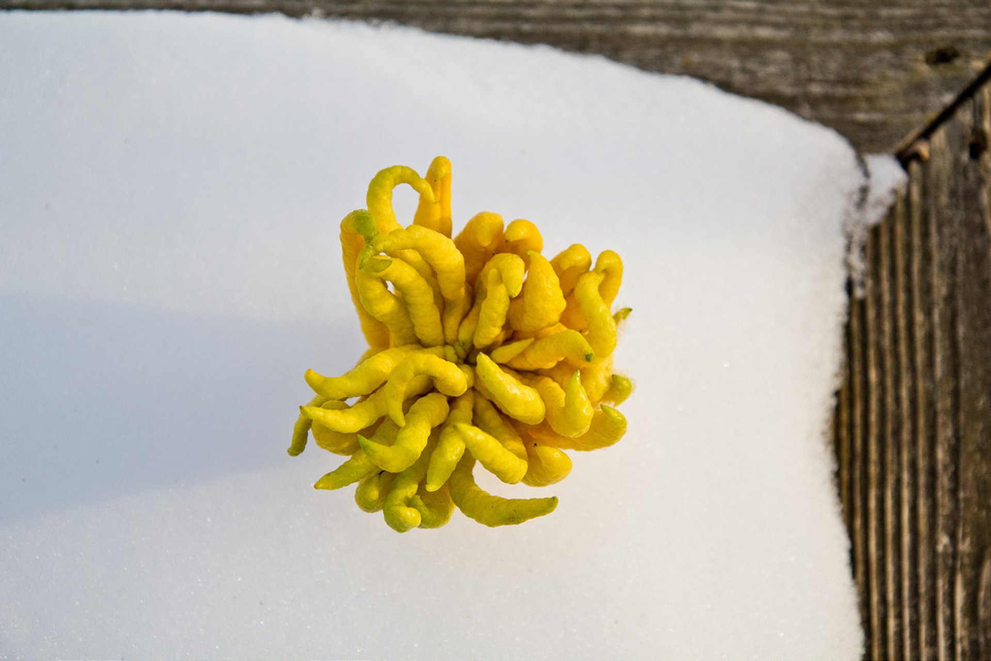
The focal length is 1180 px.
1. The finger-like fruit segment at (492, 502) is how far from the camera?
approx. 16.6 in
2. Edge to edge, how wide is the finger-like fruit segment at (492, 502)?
approx. 0.4 in
